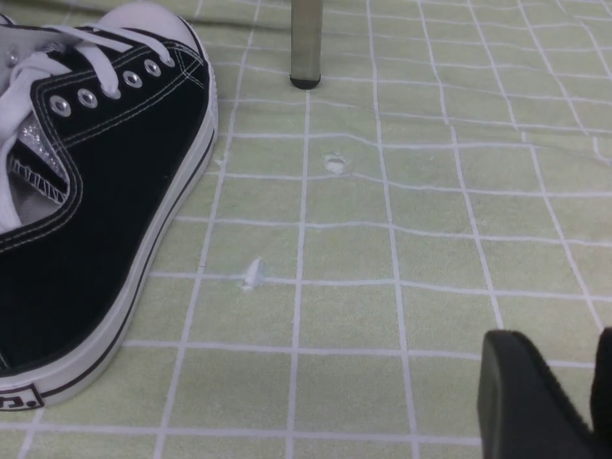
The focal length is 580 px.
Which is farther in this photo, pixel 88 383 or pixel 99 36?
pixel 99 36

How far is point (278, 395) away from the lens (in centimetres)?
23.7

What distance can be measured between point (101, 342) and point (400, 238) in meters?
0.16

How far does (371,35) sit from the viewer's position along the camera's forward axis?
1.548ft

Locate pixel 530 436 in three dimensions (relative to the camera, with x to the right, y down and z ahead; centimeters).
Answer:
(3.0, 2.8, 7.7)

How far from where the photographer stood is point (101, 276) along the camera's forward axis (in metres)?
0.22

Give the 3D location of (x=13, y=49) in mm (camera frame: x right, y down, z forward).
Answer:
(-122, -75, 245)

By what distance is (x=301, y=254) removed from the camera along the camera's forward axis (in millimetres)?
293

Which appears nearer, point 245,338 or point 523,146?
point 245,338

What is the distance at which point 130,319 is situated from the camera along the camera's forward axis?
0.25 m

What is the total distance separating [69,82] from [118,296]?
95 mm

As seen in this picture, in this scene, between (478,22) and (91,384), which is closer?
(91,384)

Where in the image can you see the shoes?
(57, 192)

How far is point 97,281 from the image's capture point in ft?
0.71

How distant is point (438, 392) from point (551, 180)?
171mm

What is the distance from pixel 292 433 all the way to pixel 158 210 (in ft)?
0.40

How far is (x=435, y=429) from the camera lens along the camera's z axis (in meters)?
0.23

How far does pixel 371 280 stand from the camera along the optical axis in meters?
0.28
